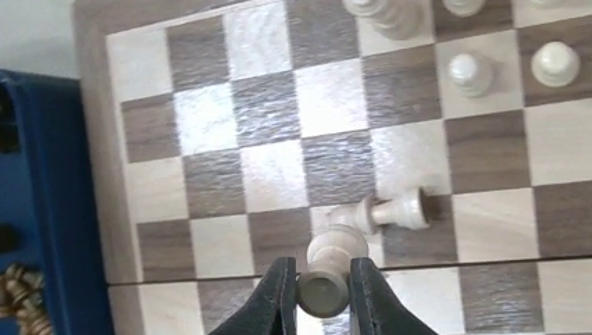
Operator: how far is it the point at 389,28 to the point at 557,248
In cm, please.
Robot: It's about 10.5 cm.
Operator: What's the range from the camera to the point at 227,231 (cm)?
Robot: I'd estimate 27.8 cm.
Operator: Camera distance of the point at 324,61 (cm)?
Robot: Estimated at 25.6 cm.
